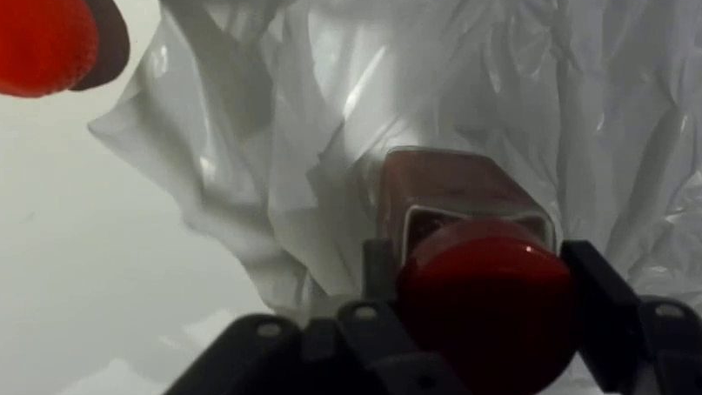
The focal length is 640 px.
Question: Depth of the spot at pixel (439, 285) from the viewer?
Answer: The depth is 14.3 centimetres.

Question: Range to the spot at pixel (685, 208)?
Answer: 24.4 centimetres.

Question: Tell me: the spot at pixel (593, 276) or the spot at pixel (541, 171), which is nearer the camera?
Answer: That's the spot at pixel (593, 276).

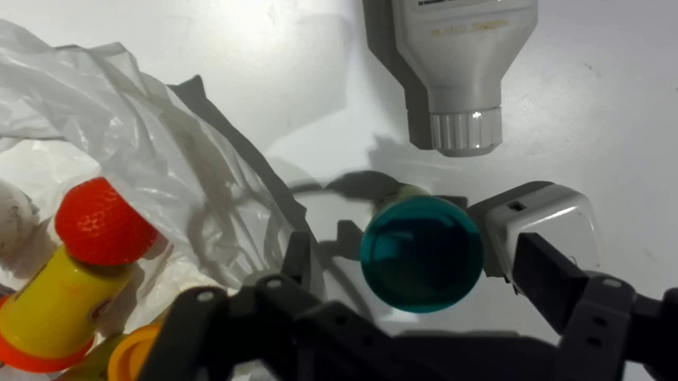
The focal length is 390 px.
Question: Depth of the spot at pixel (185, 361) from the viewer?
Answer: The depth is 8.5 centimetres.

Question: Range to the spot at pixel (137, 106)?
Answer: 15.0 centimetres.

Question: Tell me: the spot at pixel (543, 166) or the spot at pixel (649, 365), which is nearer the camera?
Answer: That's the spot at pixel (649, 365).

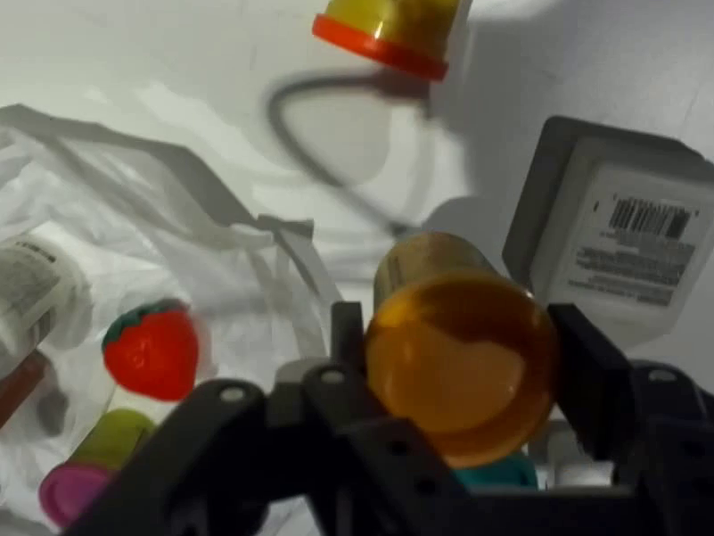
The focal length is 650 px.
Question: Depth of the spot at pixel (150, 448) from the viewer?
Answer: The depth is 10.3 centimetres.

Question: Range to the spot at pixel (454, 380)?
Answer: 16.3 centimetres.

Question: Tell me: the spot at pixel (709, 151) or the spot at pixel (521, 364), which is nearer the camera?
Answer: That's the spot at pixel (521, 364).

